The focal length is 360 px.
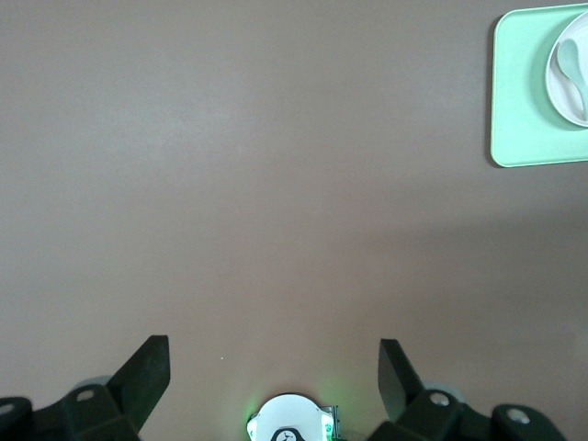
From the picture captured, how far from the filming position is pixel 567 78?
0.623m

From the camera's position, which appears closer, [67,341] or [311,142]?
[311,142]

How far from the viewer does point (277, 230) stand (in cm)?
69.0

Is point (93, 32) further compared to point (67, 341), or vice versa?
point (67, 341)

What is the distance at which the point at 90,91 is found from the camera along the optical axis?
636 millimetres

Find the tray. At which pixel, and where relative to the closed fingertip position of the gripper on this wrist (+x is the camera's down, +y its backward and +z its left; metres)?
(524, 110), offset (-0.270, -0.479, -0.425)

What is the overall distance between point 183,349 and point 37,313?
306mm

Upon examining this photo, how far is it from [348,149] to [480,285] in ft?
1.264

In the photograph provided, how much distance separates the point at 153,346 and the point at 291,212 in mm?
553

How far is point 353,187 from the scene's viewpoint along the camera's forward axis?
675 mm

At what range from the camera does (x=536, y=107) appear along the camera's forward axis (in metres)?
0.642

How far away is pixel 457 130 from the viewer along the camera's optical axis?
654mm

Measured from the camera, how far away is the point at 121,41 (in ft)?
2.033

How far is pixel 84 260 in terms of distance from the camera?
70.1 centimetres

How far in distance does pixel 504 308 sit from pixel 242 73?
27.25 inches

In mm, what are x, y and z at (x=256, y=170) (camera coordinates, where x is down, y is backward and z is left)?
(-101, -667, 75)

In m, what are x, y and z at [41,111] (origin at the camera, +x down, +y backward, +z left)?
(-0.206, -0.643, 0.465)
